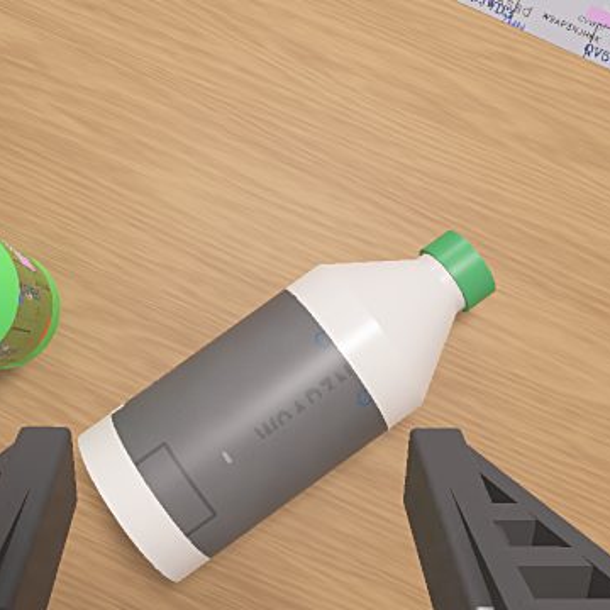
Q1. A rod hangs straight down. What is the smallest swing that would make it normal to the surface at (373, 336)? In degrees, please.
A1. 1

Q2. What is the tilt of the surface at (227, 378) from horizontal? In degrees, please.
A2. 32

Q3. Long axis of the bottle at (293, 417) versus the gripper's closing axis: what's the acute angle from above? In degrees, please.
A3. 36

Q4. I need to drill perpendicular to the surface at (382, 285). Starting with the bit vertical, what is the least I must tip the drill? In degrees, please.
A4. 43

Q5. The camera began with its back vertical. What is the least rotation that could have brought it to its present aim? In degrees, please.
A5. 84

